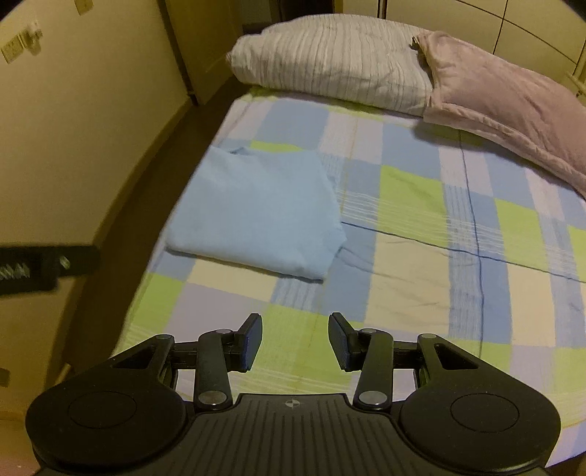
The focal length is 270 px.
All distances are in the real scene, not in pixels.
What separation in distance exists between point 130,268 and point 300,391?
113.2cm

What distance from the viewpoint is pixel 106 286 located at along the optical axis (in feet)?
3.65

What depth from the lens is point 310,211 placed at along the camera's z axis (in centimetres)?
46.2

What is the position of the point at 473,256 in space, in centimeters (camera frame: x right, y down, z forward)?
(34.4, 0.5, 41.6)

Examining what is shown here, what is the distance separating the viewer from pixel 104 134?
107.6 centimetres

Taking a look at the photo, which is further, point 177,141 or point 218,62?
point 218,62

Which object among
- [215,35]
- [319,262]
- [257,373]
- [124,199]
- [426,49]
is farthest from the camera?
[215,35]

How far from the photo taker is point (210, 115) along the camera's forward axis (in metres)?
1.65

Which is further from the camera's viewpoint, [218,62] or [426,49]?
[218,62]

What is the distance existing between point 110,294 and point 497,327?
1419mm

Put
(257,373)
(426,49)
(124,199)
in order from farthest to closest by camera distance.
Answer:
(124,199) → (426,49) → (257,373)

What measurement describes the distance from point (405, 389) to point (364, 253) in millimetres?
221

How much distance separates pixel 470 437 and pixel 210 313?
38.1cm

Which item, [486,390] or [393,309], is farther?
[393,309]

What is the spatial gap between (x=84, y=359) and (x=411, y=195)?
55.62 inches

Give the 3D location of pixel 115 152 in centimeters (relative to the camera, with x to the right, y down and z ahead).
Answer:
(-93.3, -55.6, 119.1)

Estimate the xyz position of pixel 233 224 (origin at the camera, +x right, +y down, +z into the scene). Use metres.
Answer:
(-0.090, -0.051, 0.451)

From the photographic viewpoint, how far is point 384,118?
582 mm

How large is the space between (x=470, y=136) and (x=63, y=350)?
182.9cm

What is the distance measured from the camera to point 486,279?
0.39m

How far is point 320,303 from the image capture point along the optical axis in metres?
0.39

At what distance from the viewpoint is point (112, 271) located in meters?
1.15

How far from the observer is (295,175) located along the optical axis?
19.42 inches
